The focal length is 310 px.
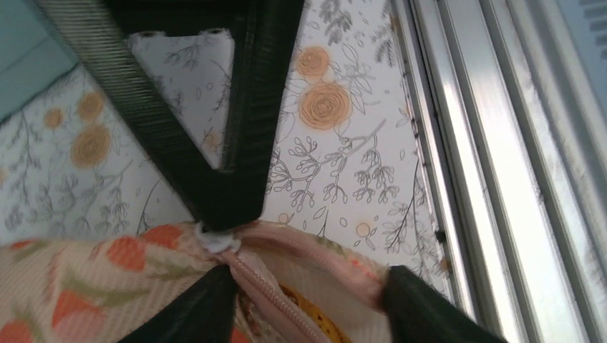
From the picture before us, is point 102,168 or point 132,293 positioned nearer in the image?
point 132,293

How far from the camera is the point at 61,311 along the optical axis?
0.13 m

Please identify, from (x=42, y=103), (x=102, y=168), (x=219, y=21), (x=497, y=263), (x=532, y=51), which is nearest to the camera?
(x=219, y=21)

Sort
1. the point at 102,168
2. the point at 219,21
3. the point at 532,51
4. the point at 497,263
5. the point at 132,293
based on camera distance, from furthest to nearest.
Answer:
the point at 102,168
the point at 532,51
the point at 497,263
the point at 132,293
the point at 219,21

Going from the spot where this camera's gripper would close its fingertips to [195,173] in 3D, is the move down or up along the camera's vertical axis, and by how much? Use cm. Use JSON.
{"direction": "up", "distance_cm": 3.4}

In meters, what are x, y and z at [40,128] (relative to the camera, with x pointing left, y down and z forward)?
(0.242, -0.038, 0.280)

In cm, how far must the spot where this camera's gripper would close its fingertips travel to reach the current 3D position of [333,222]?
11.6

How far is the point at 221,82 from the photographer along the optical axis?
0.26 metres

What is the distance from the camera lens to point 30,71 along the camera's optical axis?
0.26 metres

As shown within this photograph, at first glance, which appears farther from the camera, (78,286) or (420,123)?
(420,123)

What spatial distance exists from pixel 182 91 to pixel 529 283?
283 mm

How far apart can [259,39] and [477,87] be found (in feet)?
0.64

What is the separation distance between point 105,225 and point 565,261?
31.4cm

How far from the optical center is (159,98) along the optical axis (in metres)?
0.07

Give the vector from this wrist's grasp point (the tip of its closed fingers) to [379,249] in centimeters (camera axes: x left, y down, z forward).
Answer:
(-4.7, 1.6, 10.5)

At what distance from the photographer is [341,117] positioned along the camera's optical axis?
0.752 ft

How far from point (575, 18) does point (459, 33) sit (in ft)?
0.24

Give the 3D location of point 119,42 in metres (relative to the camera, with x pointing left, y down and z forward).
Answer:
(0.036, -0.025, 0.060)

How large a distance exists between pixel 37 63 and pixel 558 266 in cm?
41.2

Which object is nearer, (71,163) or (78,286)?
(78,286)

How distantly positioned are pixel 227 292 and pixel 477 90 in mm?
211

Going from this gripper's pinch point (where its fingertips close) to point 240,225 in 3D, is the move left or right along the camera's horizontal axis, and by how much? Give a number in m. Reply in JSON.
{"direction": "left", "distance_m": 0.019}

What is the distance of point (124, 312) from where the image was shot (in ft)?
0.39

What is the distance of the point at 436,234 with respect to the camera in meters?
0.20

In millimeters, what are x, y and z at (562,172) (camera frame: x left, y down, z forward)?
(-159, 1, 189)

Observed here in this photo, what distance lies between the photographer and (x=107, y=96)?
6.2 cm

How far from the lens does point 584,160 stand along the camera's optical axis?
18.8 cm
